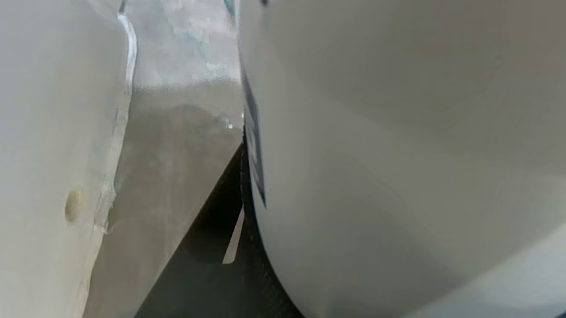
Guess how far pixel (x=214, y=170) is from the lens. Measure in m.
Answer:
roughly 0.287 meters
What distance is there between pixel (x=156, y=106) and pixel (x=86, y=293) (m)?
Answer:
roughly 0.125 meters
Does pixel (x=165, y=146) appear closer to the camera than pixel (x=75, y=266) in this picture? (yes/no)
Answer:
no
